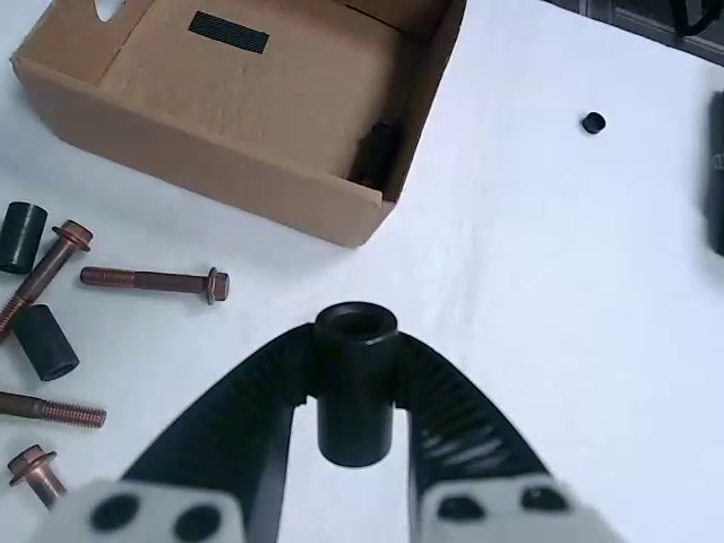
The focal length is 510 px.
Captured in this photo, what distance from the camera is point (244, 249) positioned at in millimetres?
295

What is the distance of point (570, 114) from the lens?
392 millimetres

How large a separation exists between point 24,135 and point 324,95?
17.9cm

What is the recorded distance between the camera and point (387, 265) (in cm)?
31.2

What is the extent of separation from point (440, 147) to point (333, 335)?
0.26m

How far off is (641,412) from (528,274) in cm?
10.8

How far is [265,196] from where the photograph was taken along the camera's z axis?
27.8 centimetres

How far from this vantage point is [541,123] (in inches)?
15.05

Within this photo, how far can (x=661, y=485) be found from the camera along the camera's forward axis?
30.1cm

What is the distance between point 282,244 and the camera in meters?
0.30

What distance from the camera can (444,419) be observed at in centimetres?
10.0

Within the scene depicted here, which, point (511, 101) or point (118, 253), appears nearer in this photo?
point (118, 253)

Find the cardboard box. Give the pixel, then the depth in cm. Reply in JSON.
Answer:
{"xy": [194, 148], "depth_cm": 25.2}

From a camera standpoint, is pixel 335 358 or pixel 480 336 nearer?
pixel 335 358

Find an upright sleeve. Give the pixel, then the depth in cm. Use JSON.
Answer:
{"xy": [356, 396], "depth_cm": 12.6}

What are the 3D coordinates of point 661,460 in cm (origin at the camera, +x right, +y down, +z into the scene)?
(17.4, 11.4, 30.7)

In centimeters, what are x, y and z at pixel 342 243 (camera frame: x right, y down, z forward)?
(-1.8, -1.7, 30.7)

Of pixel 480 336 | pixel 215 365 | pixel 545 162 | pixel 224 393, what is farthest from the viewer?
pixel 545 162

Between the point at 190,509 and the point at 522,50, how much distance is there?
1.368 feet
